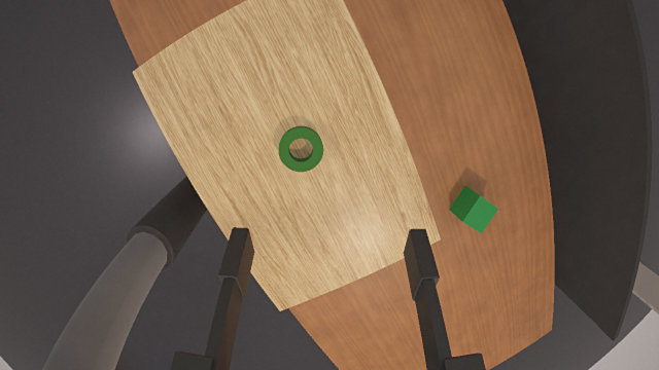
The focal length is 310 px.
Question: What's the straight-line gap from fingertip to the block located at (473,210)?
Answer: 35.1 centimetres.

